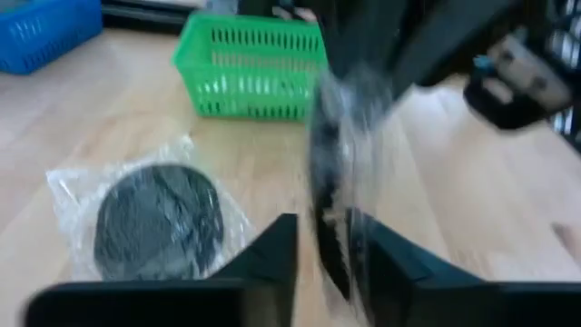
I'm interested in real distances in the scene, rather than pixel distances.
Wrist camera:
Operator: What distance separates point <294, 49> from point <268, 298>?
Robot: about 320mm
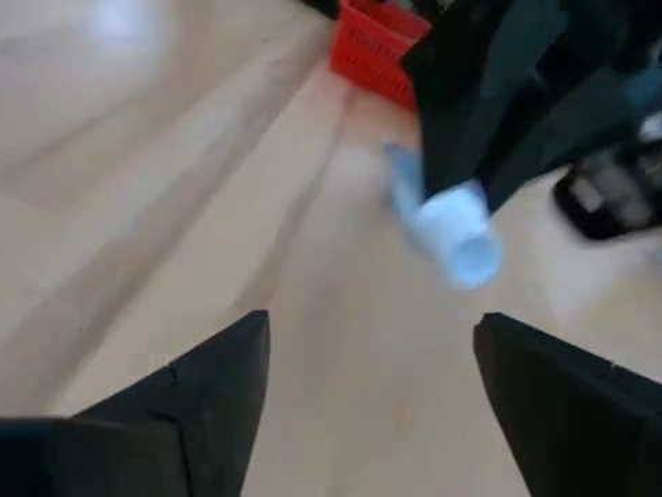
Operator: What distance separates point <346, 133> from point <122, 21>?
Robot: about 179mm
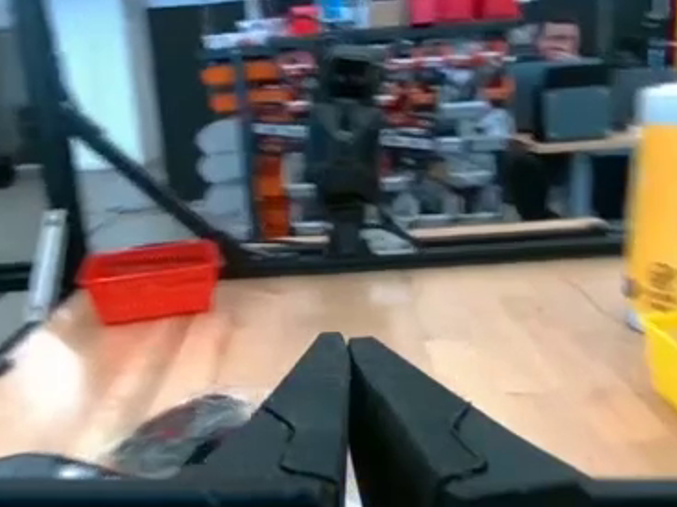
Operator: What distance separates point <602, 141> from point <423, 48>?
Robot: about 689mm
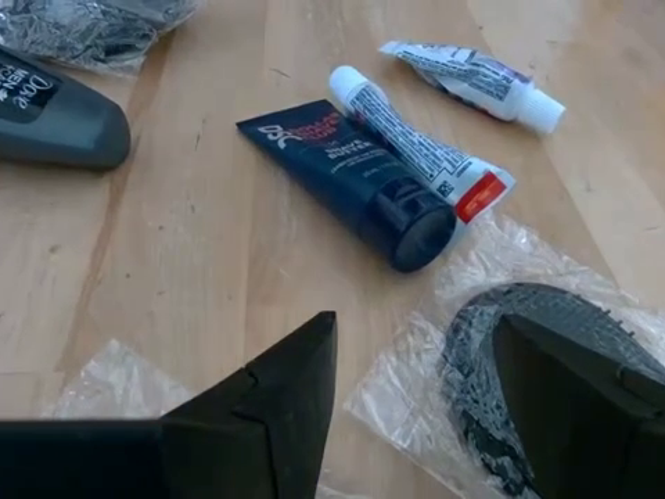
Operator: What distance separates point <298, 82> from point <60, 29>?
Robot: about 106mm
